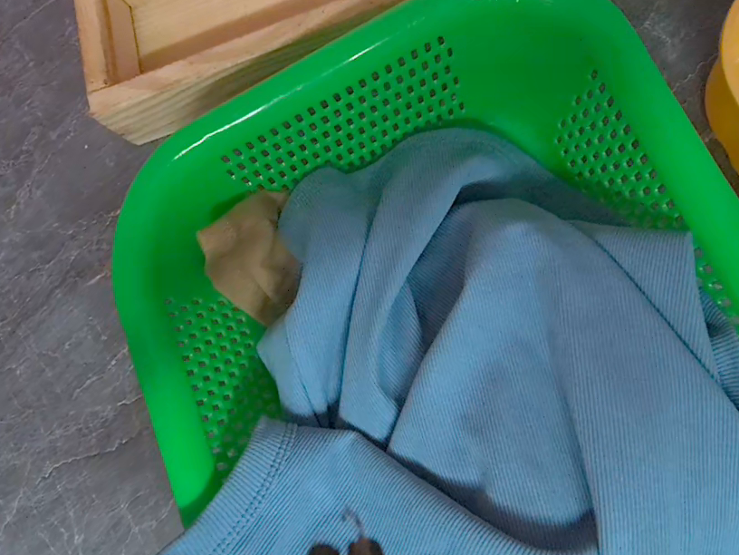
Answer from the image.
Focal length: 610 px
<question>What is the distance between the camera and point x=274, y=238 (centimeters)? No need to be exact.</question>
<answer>34 centimeters</answer>
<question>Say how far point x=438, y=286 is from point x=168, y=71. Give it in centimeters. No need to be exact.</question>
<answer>20 centimeters</answer>
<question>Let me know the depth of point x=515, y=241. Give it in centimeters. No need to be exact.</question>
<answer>28 centimeters</answer>
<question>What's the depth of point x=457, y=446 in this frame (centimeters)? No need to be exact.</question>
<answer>27 centimeters</answer>
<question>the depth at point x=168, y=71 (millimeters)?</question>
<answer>357 millimeters</answer>
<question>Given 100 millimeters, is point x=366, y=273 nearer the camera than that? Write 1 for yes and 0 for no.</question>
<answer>0</answer>
